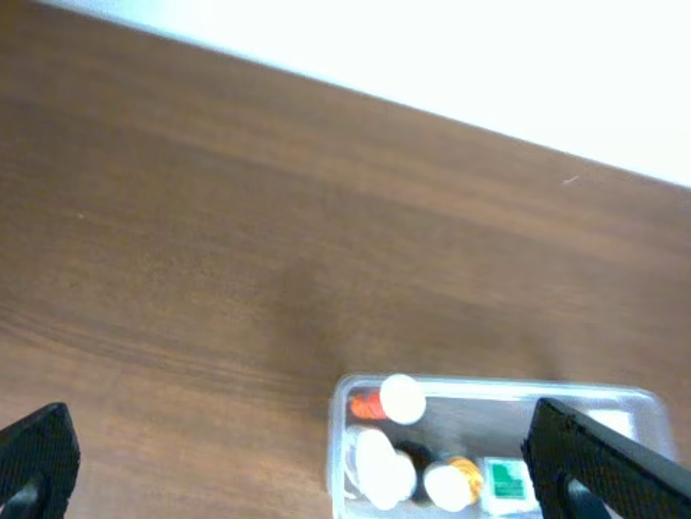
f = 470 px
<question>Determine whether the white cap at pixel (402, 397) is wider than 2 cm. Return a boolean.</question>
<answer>true</answer>
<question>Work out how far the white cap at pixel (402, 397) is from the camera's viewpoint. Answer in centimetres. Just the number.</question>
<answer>37.9</answer>
